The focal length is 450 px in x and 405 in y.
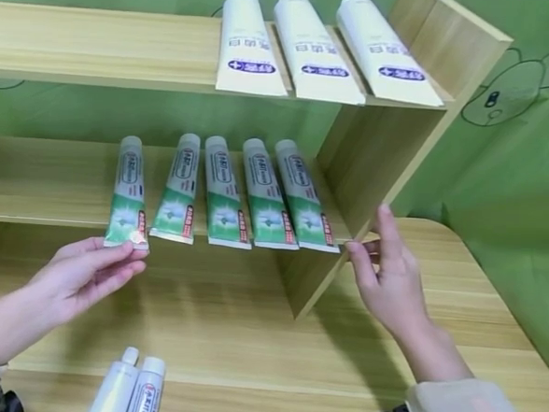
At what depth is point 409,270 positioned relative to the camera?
48.6 centimetres

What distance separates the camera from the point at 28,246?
0.61 metres

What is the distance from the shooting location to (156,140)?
60.8 centimetres

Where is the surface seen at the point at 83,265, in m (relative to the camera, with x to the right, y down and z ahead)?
(-0.156, 0.057, 0.357)

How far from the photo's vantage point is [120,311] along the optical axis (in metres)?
0.54

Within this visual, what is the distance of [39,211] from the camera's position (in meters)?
0.42

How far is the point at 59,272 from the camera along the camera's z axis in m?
0.34

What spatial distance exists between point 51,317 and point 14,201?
0.541 ft

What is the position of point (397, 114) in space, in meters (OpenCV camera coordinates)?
(0.100, -0.088, 0.446)

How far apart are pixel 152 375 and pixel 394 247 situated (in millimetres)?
280

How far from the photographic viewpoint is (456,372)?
0.46m

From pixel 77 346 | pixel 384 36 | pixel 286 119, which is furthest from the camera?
pixel 286 119

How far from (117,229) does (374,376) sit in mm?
365

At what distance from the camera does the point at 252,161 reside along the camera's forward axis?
0.53 m

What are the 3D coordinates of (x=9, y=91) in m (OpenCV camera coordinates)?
(-0.329, -0.166, 0.510)

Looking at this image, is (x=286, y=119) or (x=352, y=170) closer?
(x=352, y=170)

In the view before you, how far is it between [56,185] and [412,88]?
0.34 metres

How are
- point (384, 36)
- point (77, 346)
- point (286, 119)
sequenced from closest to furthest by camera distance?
point (384, 36) < point (77, 346) < point (286, 119)

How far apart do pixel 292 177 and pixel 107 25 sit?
0.26m

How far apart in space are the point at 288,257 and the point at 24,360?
376 mm

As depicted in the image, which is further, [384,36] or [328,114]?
[328,114]

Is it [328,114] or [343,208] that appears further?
[328,114]

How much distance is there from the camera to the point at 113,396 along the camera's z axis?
0.45m
